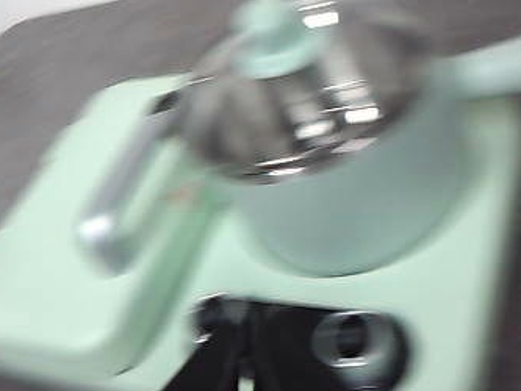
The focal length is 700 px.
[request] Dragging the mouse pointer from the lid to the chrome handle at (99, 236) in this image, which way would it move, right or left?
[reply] left
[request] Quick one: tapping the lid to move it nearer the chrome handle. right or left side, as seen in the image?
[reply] right
